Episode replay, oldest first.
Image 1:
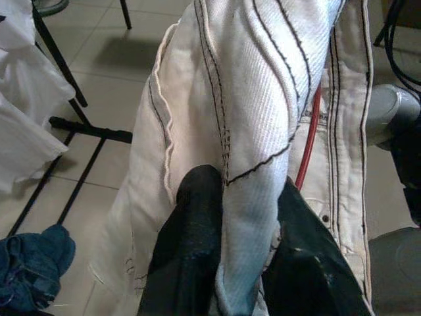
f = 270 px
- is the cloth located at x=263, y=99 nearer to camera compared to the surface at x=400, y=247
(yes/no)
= Yes
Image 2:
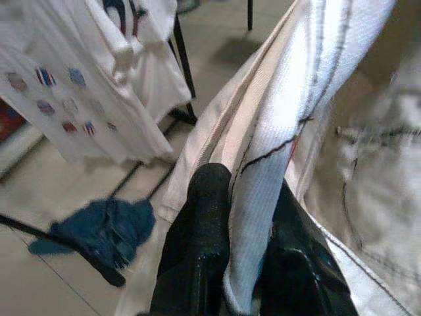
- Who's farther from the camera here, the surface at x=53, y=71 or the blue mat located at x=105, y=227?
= blue mat located at x=105, y=227
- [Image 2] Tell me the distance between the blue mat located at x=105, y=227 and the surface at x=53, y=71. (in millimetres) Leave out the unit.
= 553
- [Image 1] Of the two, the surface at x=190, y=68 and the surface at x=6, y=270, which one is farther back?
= surface at x=6, y=270
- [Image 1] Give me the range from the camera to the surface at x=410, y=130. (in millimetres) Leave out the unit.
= 312
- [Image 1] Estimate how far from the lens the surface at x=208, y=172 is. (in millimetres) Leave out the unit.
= 91
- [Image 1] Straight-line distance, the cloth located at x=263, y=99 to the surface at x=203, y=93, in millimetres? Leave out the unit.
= 53
